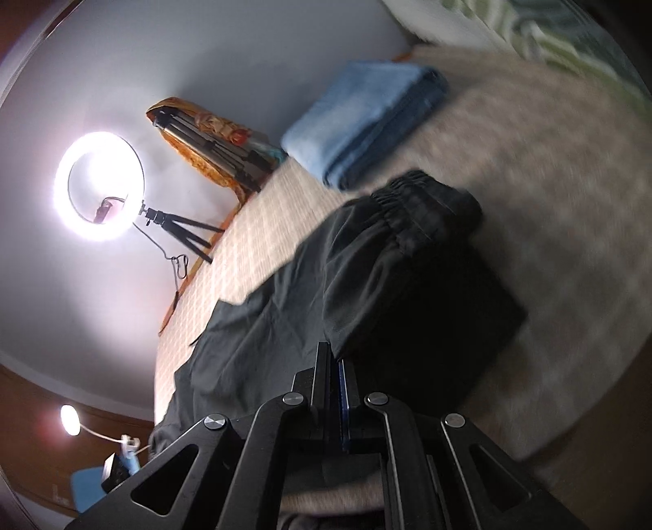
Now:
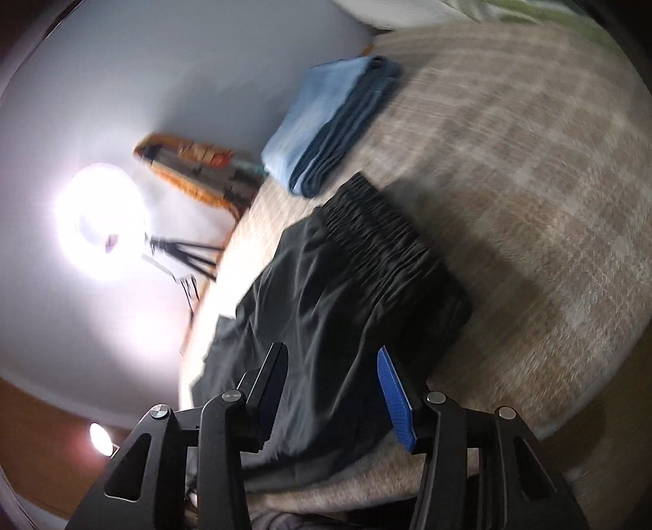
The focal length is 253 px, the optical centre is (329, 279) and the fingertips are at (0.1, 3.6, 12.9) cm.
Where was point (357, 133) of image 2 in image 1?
[402, 137]
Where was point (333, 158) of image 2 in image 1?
[374, 156]
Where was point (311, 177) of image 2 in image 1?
[349, 170]
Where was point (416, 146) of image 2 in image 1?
[468, 165]
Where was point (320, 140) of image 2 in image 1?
[363, 135]
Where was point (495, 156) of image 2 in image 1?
[543, 192]
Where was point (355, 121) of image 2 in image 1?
[400, 125]
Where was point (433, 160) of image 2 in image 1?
[489, 183]
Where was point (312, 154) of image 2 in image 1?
[352, 148]
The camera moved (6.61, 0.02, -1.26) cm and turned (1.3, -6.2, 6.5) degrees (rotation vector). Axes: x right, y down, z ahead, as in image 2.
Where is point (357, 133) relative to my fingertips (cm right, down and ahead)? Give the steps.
Same point in image 1: (402, 137)
Lens distortion: too large to triangulate
Depth ≈ 26.8 cm
Right of the camera ≈ 3.4 cm
Down from the camera ≈ -17.7 cm
From the fingertips = (right, down, depth) − fingertips = (3.4, -17.7, 26.8) − (0.1, 3.6, 12.9) = (3.3, -21.3, 13.9) cm
Is that point where the fingertips would close? no
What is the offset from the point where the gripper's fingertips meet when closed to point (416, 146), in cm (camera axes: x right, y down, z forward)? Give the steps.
Same point in image 1: (468, 165)
Lens distortion: too large to triangulate
Depth ≈ 21.2 cm
Right of the camera ≈ 8.6 cm
Down from the camera ≈ -13.0 cm
From the fingertips = (right, down, depth) − fingertips = (8.6, -13.0, 21.2) − (0.1, 3.6, 12.9) = (8.5, -16.6, 8.3) cm
Is that point where the fingertips would close? no
